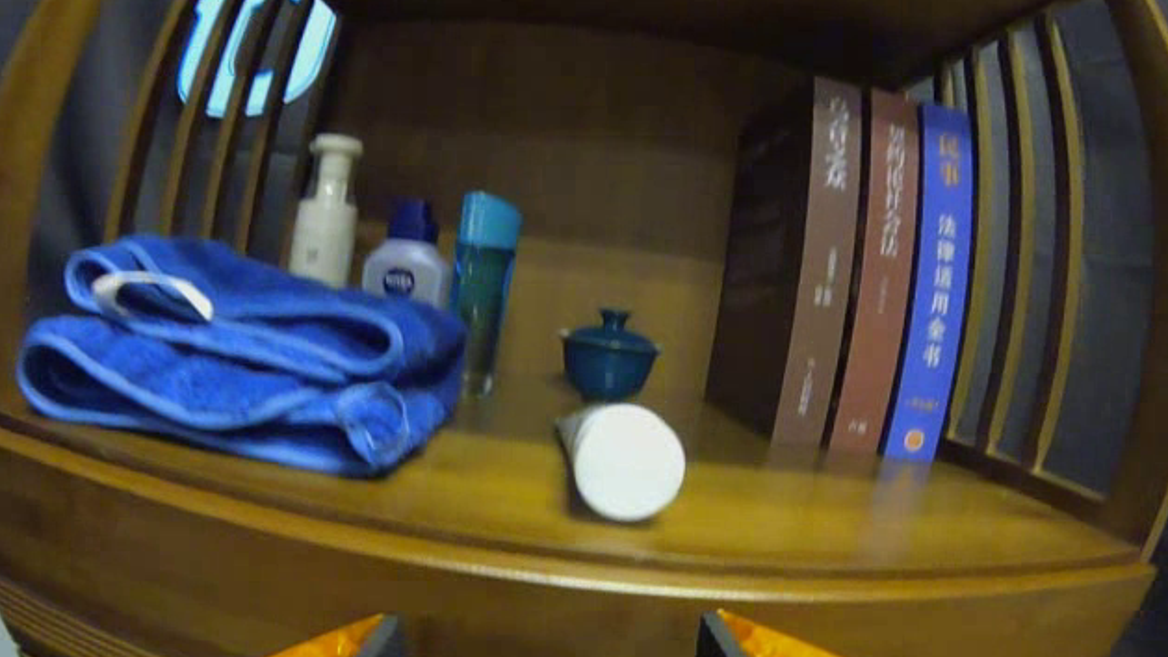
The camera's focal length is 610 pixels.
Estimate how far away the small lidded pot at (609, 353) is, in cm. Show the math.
True size ≈ 6.5 cm
Edge pixels: (568, 386), (647, 336)
Size in the image = √((647 - 568)² + (386 - 336)²) = 93 px
Distance from the camera = focal length × true size / size in the image = 610 × 6.5 / 93 = 42.6 cm
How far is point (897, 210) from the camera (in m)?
0.32
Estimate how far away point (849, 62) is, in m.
0.43
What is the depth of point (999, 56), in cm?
28.5
